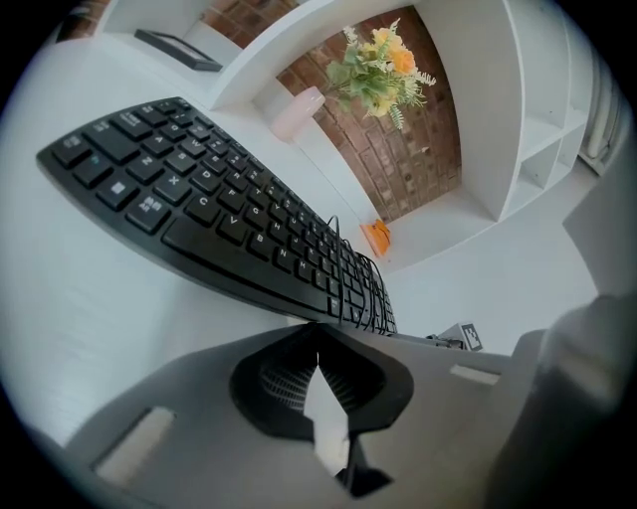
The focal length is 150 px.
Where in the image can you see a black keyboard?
(229, 220)

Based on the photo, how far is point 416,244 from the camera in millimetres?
560

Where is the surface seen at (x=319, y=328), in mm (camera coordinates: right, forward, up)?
(0, 100, -54)

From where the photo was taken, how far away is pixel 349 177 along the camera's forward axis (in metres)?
0.467

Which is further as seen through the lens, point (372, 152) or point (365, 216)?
point (365, 216)

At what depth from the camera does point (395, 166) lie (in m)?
0.522

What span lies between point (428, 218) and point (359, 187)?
34.7 centimetres

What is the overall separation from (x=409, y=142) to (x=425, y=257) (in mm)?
449

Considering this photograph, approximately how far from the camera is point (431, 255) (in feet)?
1.659

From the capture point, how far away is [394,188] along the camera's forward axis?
61.1cm

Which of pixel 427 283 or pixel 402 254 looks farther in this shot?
pixel 402 254

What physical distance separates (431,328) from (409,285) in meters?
0.180

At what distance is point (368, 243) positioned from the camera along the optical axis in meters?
0.569

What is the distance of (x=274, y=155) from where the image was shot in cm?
22.2

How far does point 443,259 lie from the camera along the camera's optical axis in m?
0.477

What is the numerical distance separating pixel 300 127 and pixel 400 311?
661 millimetres

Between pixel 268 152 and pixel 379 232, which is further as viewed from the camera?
pixel 379 232

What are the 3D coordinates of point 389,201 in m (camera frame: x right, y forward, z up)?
(0.340, 0.673, 0.253)
